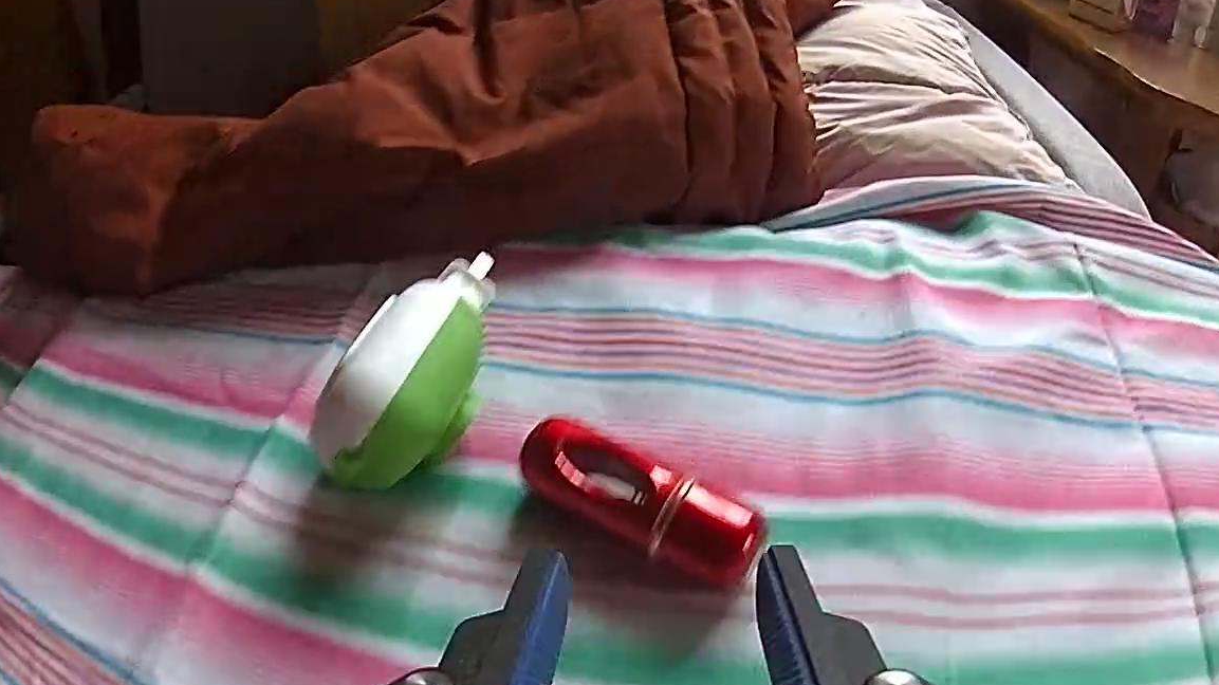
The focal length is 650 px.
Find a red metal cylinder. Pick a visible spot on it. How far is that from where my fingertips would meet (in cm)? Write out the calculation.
Where the fingertips would meet: pixel (665, 568), depth ≈ 12.9 cm
Red metal cylinder: pixel (630, 494), depth ≈ 16.9 cm
Ahead = object depth - fingertip depth = 16.9 - 12.9 = 4.0 cm
Right of the fingertips ≈ -0.9 cm
Down from the fingertips ≈ -0.9 cm
Distance = √(ahead² + right² + down²) = √(4.0² + (-0.9)² + (-0.9)²) = 4.2 cm
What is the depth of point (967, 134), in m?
0.327
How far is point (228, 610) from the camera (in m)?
0.160
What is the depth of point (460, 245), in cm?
27.3
